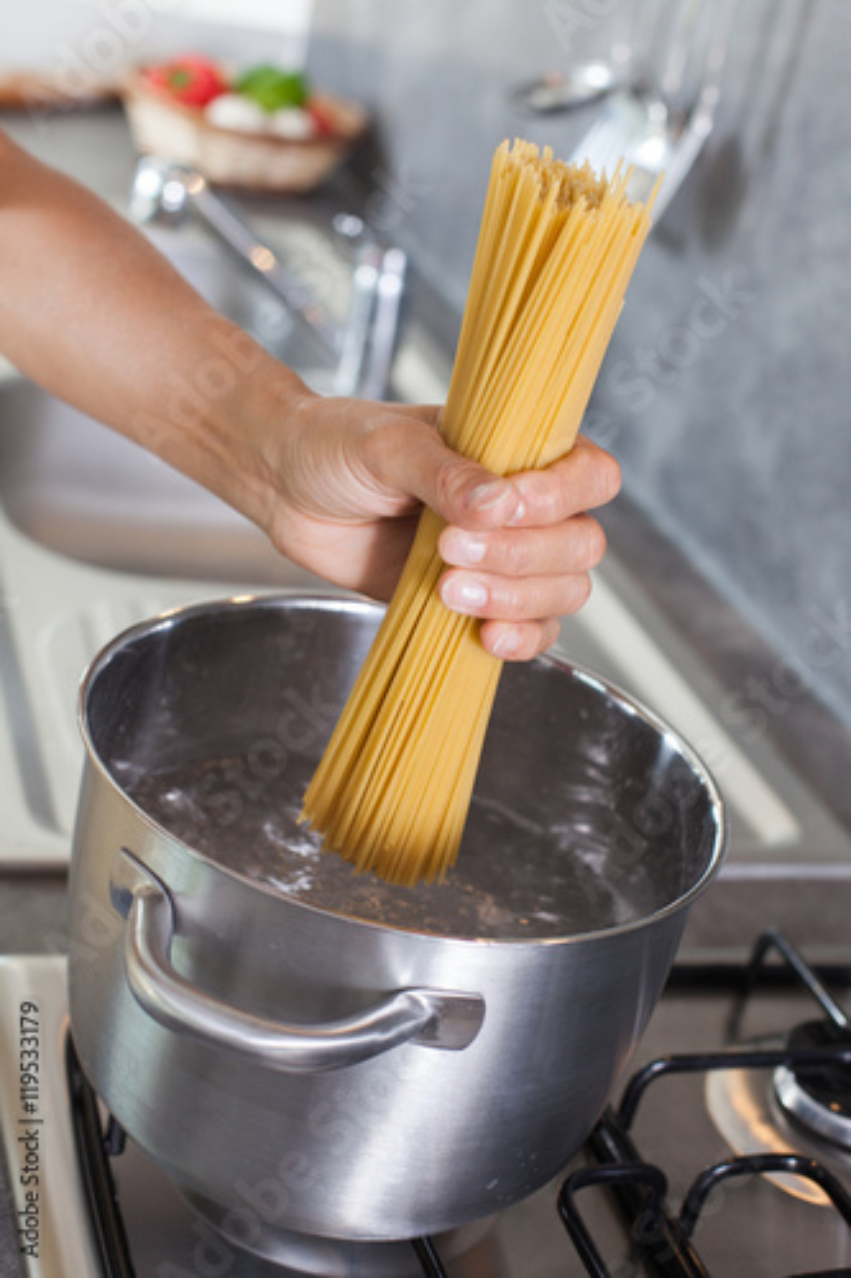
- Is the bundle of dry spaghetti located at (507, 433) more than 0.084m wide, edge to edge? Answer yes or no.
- no
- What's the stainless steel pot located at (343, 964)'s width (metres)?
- Around 0.213m across.
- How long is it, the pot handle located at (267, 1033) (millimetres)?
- Roughly 108mm at its longest.
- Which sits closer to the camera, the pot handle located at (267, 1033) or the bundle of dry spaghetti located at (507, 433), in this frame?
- Pretty sure it's the pot handle.
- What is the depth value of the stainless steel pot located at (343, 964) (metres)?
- It's about 0.735m away.
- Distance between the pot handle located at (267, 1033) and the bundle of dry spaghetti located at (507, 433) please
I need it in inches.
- I'd say 9.2in.
